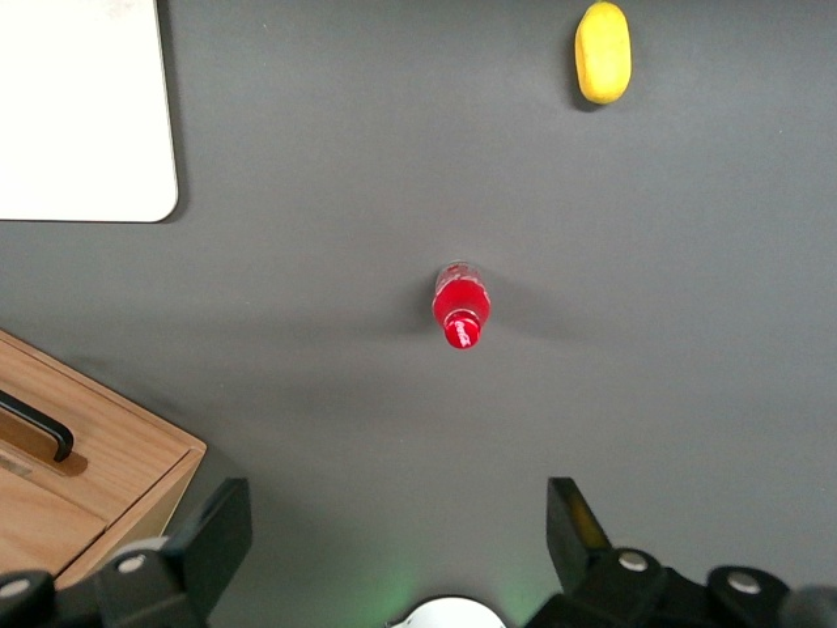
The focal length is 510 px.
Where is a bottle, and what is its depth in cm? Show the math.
Pixel: (461, 301)
Opposite edges: (433, 305), (489, 305)
Size in the image = 489 − 433 = 56 px
Real size ≈ 4.8 cm
Distance from the camera = focal length × real size ÷ size in the image = 510 × 4.8 ÷ 56 = 43.7 cm
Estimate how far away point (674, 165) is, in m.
0.526
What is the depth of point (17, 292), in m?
0.589
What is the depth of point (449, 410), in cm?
60.7
